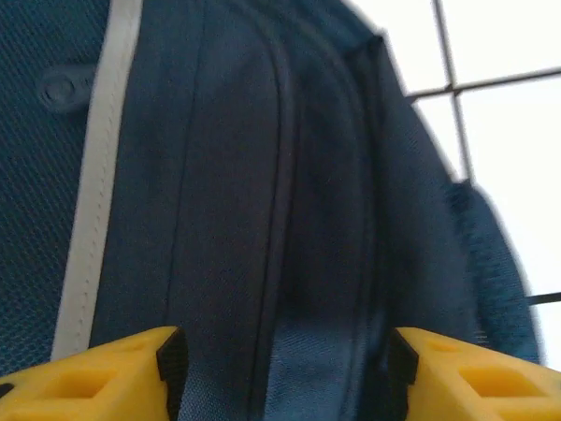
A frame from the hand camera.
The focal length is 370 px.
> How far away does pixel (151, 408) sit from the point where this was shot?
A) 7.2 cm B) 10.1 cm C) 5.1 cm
A) 7.2 cm
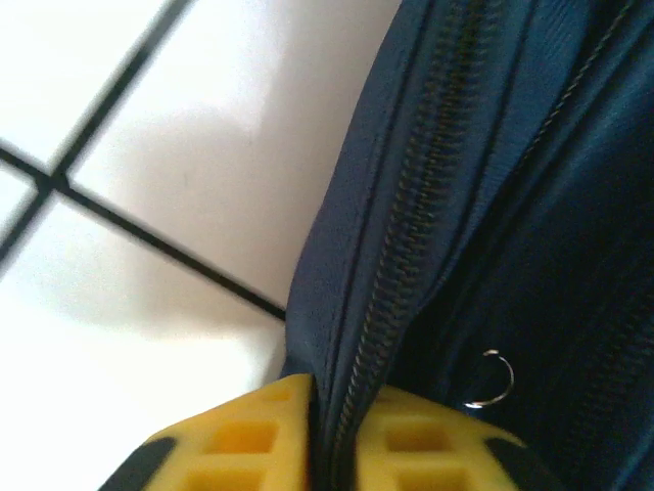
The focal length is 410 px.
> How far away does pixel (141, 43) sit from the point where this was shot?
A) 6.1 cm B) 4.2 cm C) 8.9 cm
C) 8.9 cm
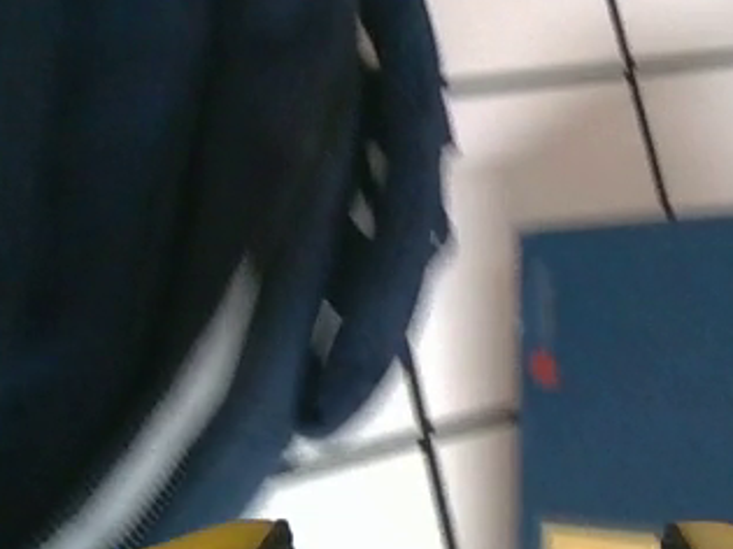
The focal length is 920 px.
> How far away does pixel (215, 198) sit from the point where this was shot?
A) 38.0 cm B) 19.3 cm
B) 19.3 cm
